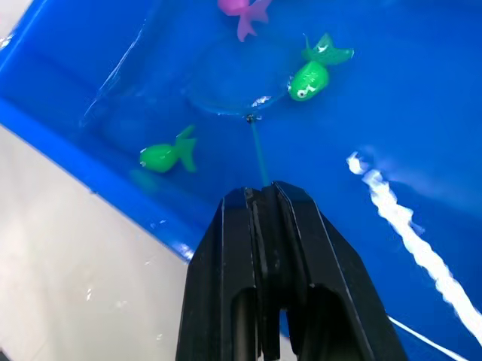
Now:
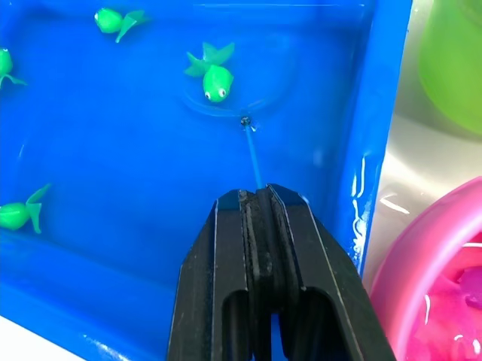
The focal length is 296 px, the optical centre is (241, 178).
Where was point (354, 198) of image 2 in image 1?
moved
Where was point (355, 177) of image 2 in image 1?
moved
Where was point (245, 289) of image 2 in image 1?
on the gripper
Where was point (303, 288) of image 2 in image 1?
on the gripper
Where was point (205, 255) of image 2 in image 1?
on the gripper
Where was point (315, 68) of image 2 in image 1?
out of view
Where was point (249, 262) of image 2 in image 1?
on the gripper
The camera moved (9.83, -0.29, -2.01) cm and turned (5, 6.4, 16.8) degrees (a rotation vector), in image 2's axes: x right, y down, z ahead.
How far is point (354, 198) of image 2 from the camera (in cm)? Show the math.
In image 1: it moved, so can't triangulate
Depth by eye ≈ 9.4 cm
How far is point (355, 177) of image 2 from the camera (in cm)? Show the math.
In image 1: it moved, so can't triangulate
Depth by eye ≈ 9.6 cm
